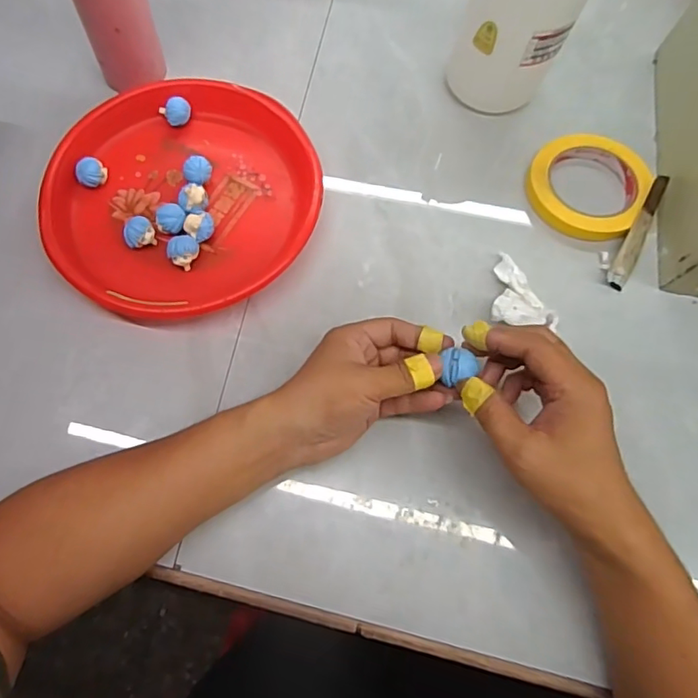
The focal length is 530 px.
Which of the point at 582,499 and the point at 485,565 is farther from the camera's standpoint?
the point at 485,565

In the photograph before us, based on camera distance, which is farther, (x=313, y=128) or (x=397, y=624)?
(x=313, y=128)

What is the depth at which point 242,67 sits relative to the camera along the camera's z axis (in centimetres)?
54.5

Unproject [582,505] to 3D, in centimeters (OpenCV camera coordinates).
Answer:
(13.6, 9.1, 35.0)

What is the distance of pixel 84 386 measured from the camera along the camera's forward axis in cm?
43.2

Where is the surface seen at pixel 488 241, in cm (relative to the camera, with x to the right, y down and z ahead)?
(12.6, -10.3, 51.2)

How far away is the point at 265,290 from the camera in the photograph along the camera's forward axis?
18.59 inches

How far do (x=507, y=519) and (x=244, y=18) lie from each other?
57.7 centimetres

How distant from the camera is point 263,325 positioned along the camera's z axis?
1.526 ft

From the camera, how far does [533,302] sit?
1.547 feet

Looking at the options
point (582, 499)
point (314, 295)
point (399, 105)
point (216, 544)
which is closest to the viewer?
point (582, 499)

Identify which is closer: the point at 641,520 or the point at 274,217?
the point at 641,520

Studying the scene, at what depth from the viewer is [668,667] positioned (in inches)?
14.21

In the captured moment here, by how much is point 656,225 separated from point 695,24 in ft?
0.643

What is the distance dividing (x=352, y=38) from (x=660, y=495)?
0.528 meters

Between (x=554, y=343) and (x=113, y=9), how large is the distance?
0.464 m

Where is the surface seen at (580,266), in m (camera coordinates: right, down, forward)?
(0.204, -0.077, 0.508)

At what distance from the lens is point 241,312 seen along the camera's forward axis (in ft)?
1.532

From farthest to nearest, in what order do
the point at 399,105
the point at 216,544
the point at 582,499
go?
the point at 399,105 > the point at 216,544 > the point at 582,499

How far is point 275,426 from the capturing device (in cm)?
36.7

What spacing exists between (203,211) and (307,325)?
145 mm

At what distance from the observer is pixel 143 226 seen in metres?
0.454

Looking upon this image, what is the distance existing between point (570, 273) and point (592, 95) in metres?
0.215
